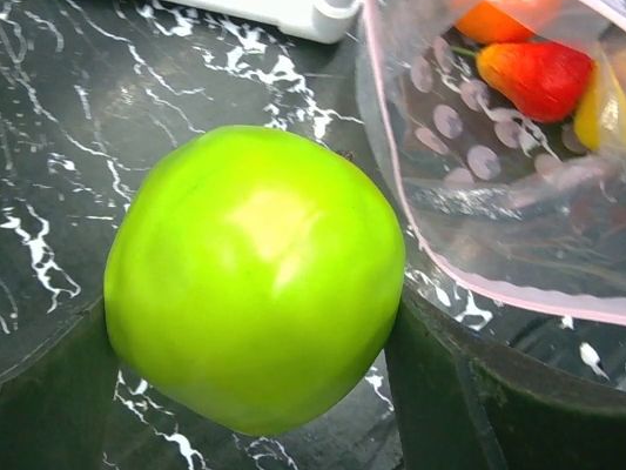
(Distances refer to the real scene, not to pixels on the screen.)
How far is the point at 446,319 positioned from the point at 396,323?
0.067 feet

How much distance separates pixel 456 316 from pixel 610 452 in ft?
1.117

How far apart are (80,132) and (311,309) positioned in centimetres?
31.2

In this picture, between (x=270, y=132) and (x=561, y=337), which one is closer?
(x=270, y=132)

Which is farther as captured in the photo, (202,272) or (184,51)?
(184,51)

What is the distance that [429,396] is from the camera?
0.108 m

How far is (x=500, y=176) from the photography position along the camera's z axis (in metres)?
0.391

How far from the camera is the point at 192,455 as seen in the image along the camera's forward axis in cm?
34.0

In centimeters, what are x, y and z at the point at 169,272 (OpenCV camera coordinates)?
(-3.1, 0.8, 10.7)

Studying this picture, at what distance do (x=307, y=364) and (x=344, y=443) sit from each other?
277 mm

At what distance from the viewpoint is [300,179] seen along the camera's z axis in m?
0.113

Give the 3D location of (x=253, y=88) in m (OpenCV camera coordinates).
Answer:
(-0.046, -0.110, 0.379)

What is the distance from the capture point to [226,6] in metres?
0.363

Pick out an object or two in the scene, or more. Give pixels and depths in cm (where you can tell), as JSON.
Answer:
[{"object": "green apple", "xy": [255, 273], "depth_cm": 10.4}, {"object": "bag", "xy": [572, 214]}]

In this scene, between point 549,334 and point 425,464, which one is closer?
point 425,464

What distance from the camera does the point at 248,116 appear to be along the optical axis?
0.375 meters

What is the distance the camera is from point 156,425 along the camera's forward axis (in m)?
0.339

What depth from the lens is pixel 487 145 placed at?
39.8 cm
